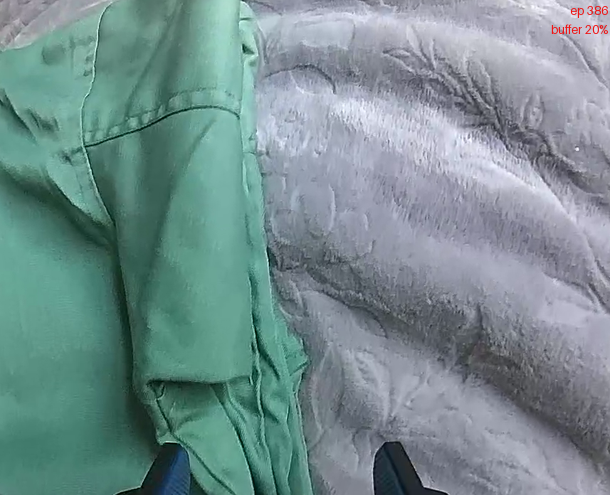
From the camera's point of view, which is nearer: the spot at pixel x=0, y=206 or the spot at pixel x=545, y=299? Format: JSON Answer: {"result": "spot at pixel x=545, y=299"}
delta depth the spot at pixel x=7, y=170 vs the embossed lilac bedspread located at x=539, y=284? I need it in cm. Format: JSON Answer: {"result_cm": 5.7}
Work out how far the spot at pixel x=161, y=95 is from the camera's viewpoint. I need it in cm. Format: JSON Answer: {"result_cm": 18.2}
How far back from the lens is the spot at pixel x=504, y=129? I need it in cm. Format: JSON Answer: {"result_cm": 18.3}
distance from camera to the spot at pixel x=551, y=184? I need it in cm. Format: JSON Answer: {"result_cm": 16.9}
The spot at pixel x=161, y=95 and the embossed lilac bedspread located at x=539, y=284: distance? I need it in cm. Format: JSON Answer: {"result_cm": 17.8}
